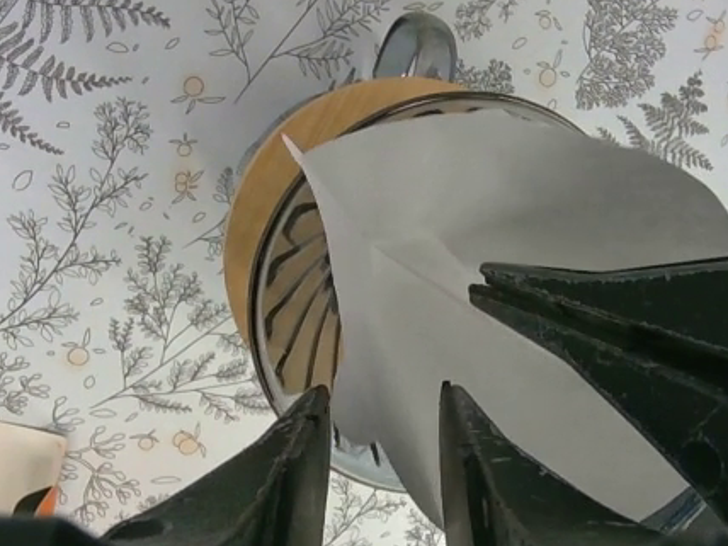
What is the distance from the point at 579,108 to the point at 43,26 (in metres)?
0.250

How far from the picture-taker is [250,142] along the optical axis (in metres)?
0.310

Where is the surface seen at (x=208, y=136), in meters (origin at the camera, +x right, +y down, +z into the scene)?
(-0.070, -0.061, 0.306)

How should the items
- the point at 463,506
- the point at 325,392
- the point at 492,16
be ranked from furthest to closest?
the point at 492,16 > the point at 325,392 > the point at 463,506

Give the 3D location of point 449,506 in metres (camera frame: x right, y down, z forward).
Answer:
(0.015, 0.041, 0.115)

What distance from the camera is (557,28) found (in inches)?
13.01

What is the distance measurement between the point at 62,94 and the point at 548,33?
0.741 feet

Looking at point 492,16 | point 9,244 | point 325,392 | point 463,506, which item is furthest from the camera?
point 492,16

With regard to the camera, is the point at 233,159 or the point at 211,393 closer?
the point at 233,159

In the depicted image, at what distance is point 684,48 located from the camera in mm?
348

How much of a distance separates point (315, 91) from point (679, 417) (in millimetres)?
243

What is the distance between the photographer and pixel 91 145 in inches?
11.65

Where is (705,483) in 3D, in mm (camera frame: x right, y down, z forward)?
(54, 33, 101)

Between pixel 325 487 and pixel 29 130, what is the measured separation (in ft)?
0.750

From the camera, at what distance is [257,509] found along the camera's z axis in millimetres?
79

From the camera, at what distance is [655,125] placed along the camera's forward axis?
35.4 cm

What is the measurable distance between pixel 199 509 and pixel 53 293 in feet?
0.844

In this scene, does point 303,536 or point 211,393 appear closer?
point 303,536

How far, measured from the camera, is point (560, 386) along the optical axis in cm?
16.3

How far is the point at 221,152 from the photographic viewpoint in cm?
30.9

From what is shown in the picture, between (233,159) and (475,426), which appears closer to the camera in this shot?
(475,426)

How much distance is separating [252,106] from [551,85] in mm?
149

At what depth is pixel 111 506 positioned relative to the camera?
1.096 ft
